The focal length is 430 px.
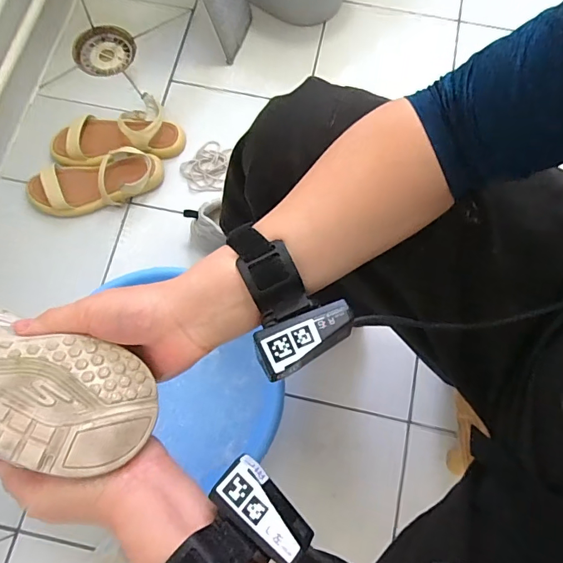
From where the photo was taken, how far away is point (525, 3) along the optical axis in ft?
3.780

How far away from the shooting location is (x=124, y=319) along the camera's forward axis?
283 millimetres

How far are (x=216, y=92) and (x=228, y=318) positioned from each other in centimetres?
78.3

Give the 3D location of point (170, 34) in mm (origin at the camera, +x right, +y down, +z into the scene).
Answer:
(-253, -564, 983)

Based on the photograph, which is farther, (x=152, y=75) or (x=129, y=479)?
(x=152, y=75)

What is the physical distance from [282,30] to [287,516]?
3.371ft

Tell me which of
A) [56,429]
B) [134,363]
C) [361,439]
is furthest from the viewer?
[361,439]

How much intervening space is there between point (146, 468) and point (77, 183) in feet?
2.347

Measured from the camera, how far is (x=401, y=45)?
1.021 metres

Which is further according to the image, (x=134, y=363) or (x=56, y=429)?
(x=134, y=363)

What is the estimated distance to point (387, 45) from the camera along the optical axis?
1.024 m

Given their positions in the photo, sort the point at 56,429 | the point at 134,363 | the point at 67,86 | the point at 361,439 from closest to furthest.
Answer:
the point at 56,429 → the point at 134,363 → the point at 361,439 → the point at 67,86

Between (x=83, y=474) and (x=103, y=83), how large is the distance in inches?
36.88

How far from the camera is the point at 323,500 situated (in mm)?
748

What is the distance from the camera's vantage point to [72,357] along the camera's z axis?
11.40 inches

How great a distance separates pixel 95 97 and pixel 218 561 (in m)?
0.966

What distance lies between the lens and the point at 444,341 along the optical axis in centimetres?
42.5

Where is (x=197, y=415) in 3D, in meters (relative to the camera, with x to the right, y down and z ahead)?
(-0.142, 0.225, 0.725)

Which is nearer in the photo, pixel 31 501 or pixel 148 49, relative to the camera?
pixel 31 501

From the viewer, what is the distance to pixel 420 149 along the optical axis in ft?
0.925

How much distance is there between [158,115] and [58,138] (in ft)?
0.679

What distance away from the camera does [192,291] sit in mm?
291

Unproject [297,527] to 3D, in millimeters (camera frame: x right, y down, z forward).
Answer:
(10, 154, 270)
